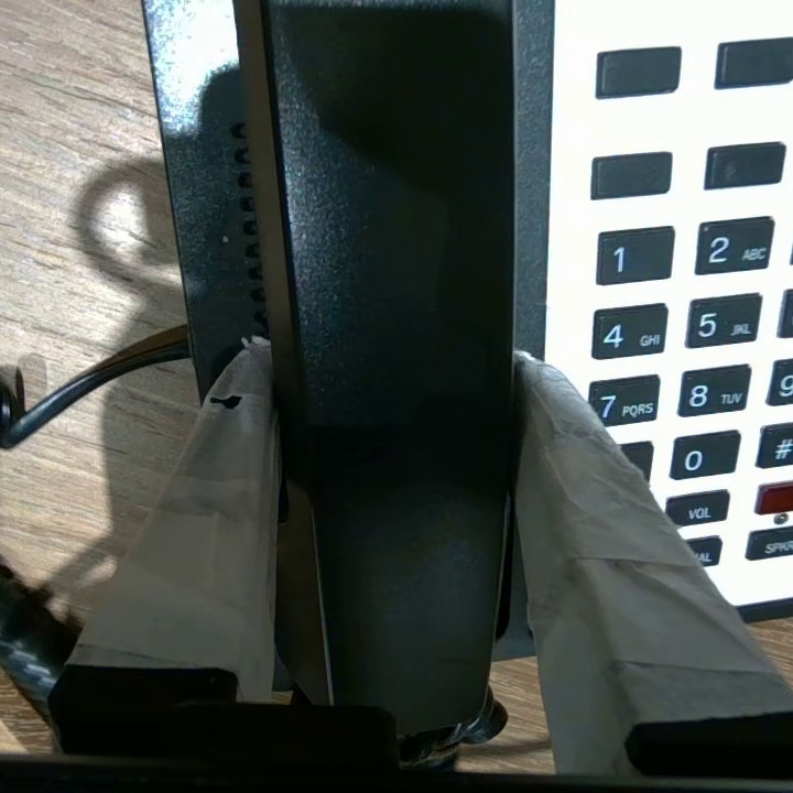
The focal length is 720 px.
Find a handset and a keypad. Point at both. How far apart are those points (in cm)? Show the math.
Handset: at (392, 332), depth ≈ 12.2 cm
Keypad: at (721, 321), depth ≈ 15.2 cm
Difference in the image plane ≈ 7.2 cm
Depth difference = 15.2 − 12.2 = 3.0 cm
Total distance = √(difference in the image plane² + depth difference²) = √(7.2² + 3.0²) = 7.8 cm
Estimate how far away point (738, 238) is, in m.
0.145
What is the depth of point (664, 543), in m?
0.098
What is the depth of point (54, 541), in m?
0.193
